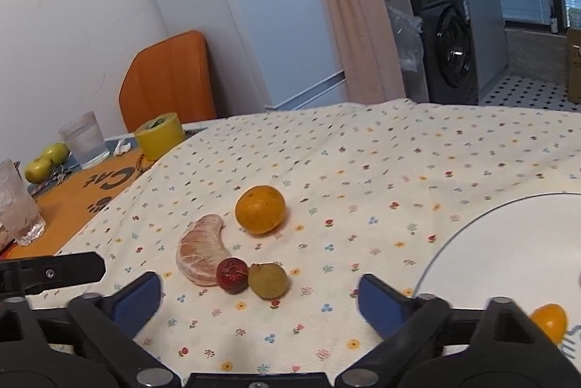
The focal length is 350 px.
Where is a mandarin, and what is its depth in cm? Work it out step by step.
Position in the image: (260, 209)
Edge pixels: (241, 227), (281, 193)
Size in pixels = √((281 - 241)² + (227 - 193)²) = 52 px
Real size ≈ 4.5 cm
Depth = focal length × real size / size in pixels = 350 × 4.5 / 52 = 30.3 cm
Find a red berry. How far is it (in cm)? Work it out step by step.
Position in the image: (232, 275)
Edge pixels: (232, 257), (232, 294)
Size in pixels = 294 - 257 = 37 px
Real size ≈ 2.8 cm
Depth = focal length × real size / size in pixels = 350 × 2.8 / 37 = 26.5 cm
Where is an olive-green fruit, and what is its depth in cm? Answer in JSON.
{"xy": [270, 281], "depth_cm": 23.4}
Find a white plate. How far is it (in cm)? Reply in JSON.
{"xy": [506, 240], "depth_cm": 17.4}
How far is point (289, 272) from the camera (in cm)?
25.9
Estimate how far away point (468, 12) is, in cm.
151.3
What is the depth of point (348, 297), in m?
0.222
